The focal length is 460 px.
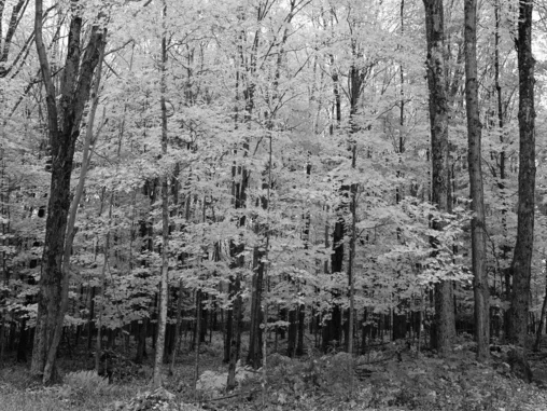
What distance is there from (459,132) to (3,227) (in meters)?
18.4

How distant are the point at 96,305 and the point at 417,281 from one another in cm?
1639

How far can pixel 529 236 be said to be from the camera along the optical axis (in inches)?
472

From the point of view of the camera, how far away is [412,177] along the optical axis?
16.2 meters

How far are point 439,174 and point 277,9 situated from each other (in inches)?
379

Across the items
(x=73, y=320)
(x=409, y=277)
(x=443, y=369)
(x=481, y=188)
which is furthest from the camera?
(x=73, y=320)

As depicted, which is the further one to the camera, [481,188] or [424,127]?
[424,127]

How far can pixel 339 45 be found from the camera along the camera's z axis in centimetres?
1225

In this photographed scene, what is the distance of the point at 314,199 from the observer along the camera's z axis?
1090cm

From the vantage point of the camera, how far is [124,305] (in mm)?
19290

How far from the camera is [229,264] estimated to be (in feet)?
43.6

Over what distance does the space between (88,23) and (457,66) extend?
1398cm

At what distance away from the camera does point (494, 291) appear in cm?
2071

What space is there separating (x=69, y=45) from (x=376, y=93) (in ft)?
42.7

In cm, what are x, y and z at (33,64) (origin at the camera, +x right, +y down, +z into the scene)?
(-1143, -674, 2218)

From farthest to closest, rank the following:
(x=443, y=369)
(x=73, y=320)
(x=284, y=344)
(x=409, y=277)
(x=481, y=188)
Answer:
(x=284, y=344) > (x=73, y=320) > (x=409, y=277) > (x=481, y=188) > (x=443, y=369)

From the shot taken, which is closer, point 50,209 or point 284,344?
point 50,209

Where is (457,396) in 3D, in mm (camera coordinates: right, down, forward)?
(3589, 3723, 8866)

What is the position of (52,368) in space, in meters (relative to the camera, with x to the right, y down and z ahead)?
(-5.41, 3.98, 11.35)

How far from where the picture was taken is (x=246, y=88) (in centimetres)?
1170

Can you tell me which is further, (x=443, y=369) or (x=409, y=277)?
(x=409, y=277)

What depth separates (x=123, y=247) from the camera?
70.4 feet

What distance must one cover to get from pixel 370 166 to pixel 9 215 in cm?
1343
